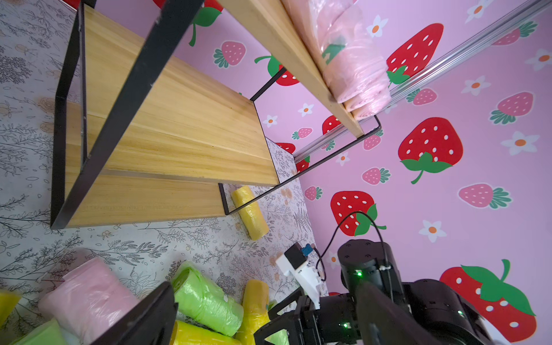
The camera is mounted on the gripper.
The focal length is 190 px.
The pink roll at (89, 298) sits 10.8 in from the gripper's fingertips.
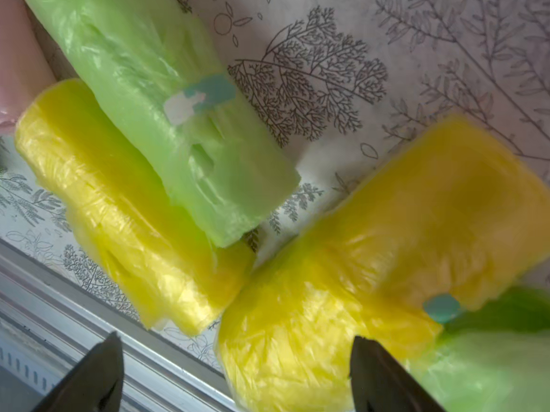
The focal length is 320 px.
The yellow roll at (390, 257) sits 2.5 in from the gripper's fingertips.
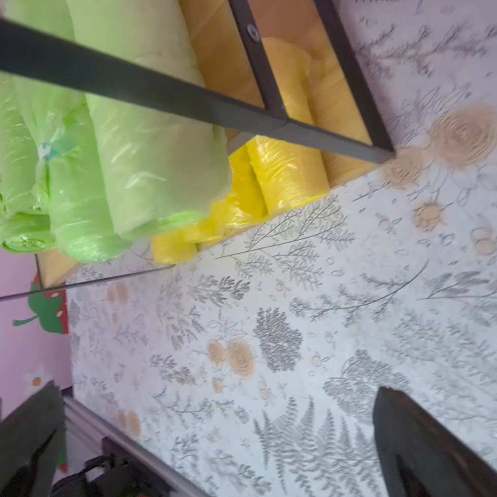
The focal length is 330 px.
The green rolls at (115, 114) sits 3.9 in from the gripper's fingertips.
